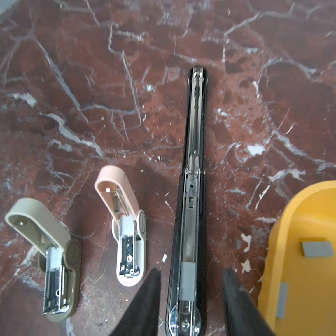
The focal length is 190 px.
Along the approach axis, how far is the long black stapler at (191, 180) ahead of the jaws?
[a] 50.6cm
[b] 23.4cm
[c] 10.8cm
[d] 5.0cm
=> c
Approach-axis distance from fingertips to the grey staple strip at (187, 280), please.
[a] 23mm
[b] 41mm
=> b
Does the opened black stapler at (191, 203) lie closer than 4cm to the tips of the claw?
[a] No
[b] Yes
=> a
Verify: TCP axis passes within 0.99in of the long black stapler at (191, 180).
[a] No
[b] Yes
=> b
